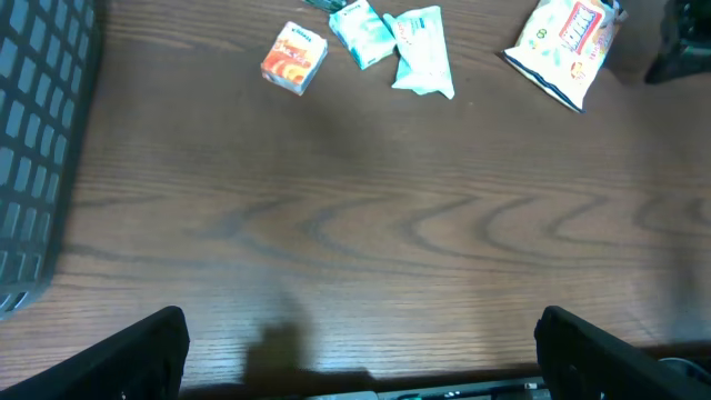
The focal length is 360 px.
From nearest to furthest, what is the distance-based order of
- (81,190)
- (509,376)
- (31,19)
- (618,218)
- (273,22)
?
1. (31,19)
2. (81,190)
3. (509,376)
4. (273,22)
5. (618,218)

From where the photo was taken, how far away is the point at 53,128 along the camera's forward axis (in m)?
0.331

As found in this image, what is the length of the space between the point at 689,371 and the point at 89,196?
0.710 metres

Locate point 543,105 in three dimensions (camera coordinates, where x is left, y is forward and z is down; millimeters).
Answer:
(-260, 501, -134)

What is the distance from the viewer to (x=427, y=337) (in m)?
0.406

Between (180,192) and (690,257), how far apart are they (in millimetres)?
666

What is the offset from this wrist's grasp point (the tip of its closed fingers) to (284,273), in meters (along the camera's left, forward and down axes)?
(0.078, 0.297, 0.045)

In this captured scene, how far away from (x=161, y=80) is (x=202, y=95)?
48 millimetres

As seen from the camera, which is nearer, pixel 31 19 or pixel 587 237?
pixel 31 19

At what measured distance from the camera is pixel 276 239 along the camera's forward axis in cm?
39.8

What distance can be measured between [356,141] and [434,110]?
0.378 ft

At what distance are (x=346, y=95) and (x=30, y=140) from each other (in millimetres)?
311

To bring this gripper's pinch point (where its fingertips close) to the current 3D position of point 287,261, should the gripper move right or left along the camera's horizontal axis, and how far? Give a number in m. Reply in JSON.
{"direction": "left", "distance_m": 0.076}

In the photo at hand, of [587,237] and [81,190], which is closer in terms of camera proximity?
[81,190]

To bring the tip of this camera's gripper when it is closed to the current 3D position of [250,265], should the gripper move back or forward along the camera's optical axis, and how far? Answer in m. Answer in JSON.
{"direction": "forward", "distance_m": 0.292}

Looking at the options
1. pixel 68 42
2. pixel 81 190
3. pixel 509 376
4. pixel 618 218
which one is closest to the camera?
pixel 68 42

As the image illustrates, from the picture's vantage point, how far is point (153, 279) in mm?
367

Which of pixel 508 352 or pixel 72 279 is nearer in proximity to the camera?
pixel 72 279

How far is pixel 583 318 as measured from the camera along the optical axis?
1.465ft

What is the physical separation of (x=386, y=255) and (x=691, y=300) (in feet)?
1.399

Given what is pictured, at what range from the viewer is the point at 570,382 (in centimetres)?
7.7

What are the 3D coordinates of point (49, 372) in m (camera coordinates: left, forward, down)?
(0.056, 0.065, 0.031)

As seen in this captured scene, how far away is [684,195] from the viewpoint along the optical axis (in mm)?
513

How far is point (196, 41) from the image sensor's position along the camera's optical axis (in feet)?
1.403

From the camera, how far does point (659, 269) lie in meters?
0.480

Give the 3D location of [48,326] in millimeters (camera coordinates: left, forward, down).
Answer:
(297, 342, 120)

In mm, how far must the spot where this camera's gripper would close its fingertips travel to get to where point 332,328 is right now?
313
